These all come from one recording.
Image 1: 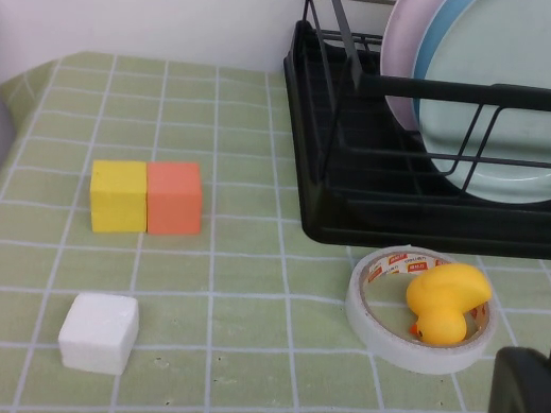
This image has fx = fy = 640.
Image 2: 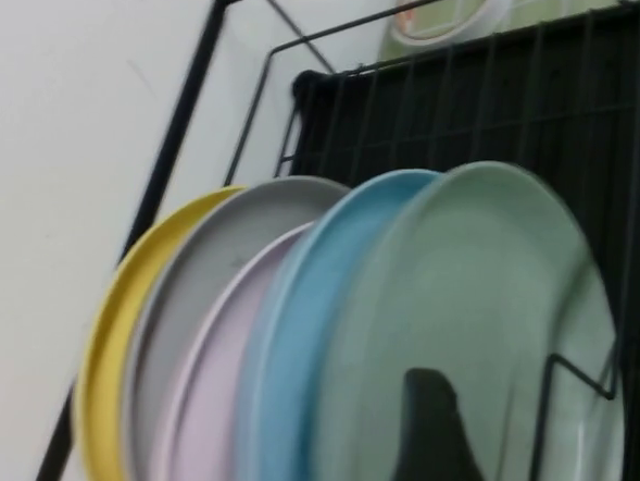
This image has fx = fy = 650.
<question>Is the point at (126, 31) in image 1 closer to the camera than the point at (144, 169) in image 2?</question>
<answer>no</answer>
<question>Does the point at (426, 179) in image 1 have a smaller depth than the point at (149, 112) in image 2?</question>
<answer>no</answer>
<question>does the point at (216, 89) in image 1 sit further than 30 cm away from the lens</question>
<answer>yes</answer>
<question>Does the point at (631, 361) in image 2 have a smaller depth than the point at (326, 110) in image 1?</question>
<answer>yes</answer>
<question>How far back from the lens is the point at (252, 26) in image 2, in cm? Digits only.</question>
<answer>40.7</answer>
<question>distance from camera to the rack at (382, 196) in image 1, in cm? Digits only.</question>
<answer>46.7</answer>
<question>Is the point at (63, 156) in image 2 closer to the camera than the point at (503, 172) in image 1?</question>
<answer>yes</answer>
